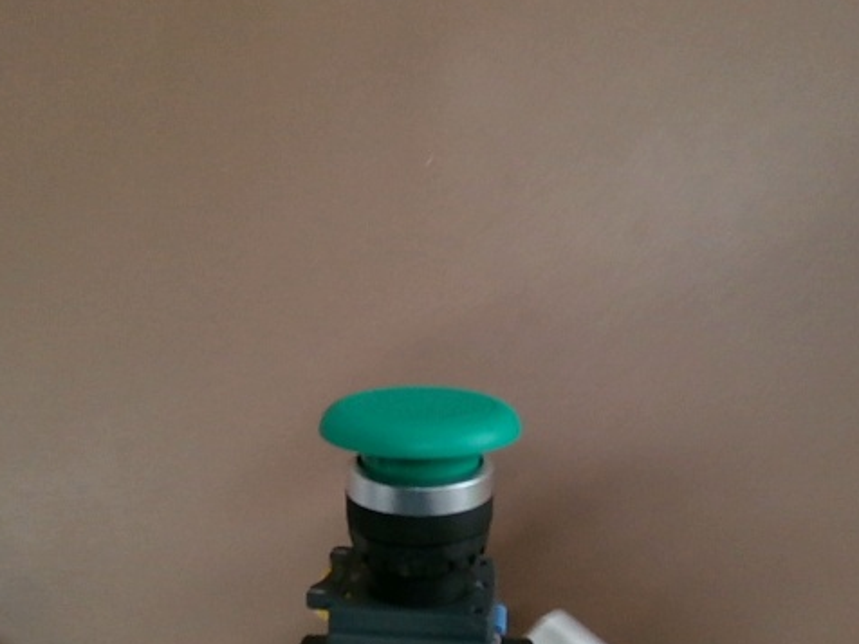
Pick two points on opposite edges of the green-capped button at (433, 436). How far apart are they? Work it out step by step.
True span ≈ 3.7 cm
Edge pixels: (323, 436), (517, 436)
Span in the image = 517 - 323 = 194 px
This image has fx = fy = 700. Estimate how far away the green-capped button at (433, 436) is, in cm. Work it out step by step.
Depth = focal length * true span / span in the image = 700 * 3.7 / 194 = 13.4 cm
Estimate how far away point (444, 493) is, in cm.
12.8
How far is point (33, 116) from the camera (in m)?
0.383
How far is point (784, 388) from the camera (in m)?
0.346
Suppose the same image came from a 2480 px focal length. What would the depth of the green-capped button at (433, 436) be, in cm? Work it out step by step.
Depth = focal length * true span / span in the image = 2480 * 3.7 / 194 = 47.3 cm
